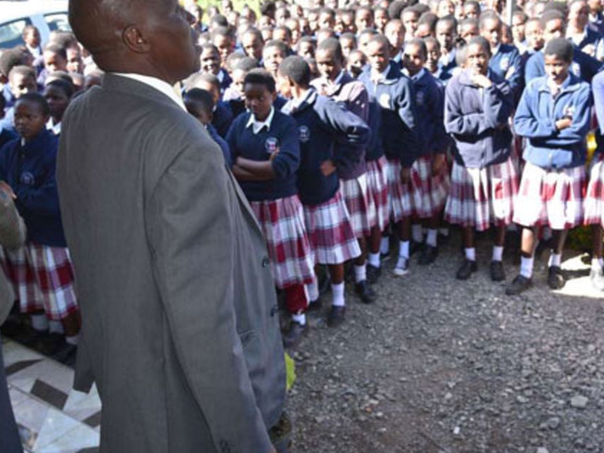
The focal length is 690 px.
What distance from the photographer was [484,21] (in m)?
6.36

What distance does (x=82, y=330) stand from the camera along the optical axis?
208cm

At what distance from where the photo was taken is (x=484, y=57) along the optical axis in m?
4.72

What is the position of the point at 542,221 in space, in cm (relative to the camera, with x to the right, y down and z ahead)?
(171, -4, 483)

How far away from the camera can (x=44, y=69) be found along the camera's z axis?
776cm

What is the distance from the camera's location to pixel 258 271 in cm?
189

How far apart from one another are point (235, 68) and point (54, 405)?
2529mm

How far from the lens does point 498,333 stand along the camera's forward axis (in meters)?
4.43

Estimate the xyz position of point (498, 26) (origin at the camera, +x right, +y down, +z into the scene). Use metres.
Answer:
(1.83, -1.86, 6.33)

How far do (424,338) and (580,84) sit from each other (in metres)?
1.97

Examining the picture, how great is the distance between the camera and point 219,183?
5.34ft

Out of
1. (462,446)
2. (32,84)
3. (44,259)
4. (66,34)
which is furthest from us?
(66,34)

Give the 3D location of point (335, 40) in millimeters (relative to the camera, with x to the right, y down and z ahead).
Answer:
(240, -1349, 5009)

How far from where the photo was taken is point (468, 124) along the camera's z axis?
4.77 metres

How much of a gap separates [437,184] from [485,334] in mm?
1490

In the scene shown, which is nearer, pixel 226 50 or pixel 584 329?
pixel 584 329

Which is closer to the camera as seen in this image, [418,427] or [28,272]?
[418,427]

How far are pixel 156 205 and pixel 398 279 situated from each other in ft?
12.7

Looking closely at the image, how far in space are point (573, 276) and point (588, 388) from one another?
146 centimetres

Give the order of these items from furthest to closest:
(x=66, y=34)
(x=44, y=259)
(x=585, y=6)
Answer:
(x=66, y=34) > (x=585, y=6) > (x=44, y=259)

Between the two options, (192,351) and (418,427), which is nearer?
(192,351)

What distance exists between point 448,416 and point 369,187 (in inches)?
75.7

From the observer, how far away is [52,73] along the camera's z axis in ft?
19.4
